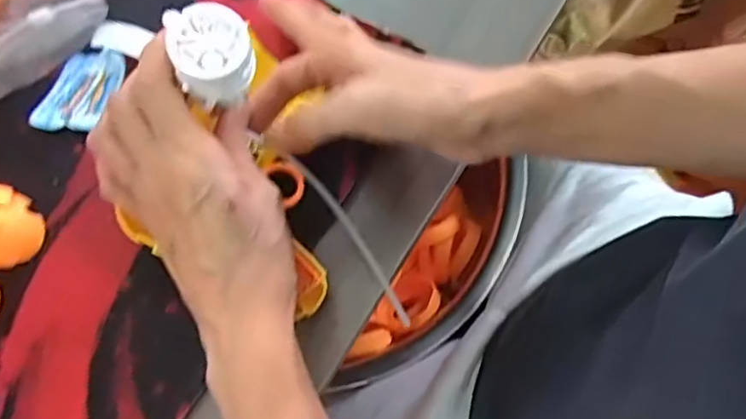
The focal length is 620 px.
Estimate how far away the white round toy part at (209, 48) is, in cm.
28.2
